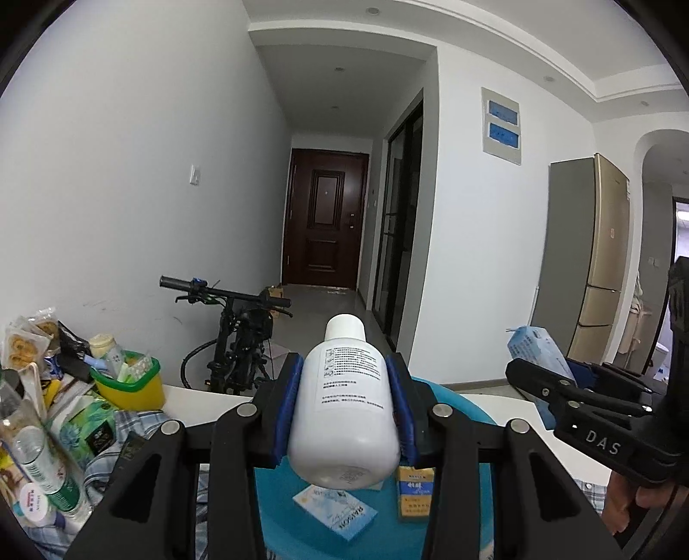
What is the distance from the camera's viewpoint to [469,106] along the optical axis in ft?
4.008

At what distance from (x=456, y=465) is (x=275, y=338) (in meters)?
2.412

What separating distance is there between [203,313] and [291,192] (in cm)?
296.9

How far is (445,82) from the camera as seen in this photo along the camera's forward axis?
1178mm

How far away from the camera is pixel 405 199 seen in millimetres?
2279

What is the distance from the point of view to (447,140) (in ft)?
4.239

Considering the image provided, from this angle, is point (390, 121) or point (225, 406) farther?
point (390, 121)

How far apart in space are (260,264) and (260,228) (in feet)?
1.263

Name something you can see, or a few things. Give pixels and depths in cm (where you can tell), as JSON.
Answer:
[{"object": "green box", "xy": [86, 426]}, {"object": "water bottle", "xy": [39, 461]}, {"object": "blue-white box", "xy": [336, 515], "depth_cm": 22.0}, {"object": "yellow-green tub", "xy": [129, 389], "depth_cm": 28.8}, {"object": "white bottle", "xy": [345, 400], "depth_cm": 8.2}, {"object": "orange-blue box", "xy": [414, 493], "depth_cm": 25.4}]

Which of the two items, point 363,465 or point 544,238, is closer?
point 363,465

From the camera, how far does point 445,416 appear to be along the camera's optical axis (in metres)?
0.073

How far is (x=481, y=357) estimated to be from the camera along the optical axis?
168.0cm

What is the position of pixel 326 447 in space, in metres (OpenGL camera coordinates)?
(-0.005, -0.047, -0.069)

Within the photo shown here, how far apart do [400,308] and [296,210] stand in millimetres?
2444

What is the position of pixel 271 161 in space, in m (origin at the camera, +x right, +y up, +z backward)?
(-0.792, 1.406, -2.554)

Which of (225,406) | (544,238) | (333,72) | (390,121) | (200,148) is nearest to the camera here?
(225,406)

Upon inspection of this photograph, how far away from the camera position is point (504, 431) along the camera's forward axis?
0.066 m

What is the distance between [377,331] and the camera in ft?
9.066
